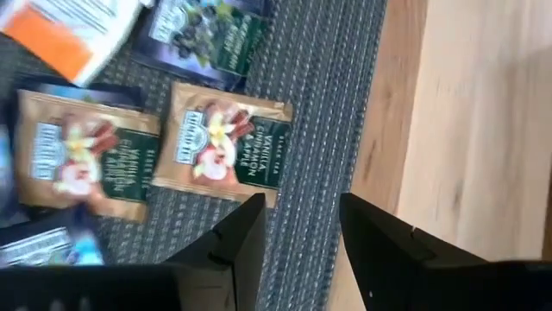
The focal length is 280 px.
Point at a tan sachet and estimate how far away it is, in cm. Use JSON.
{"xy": [222, 154], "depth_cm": 17.8}
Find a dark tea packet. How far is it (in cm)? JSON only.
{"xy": [200, 37], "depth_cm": 18.3}
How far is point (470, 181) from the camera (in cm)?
19.0
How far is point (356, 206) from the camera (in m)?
0.090
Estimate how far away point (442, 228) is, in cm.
18.6
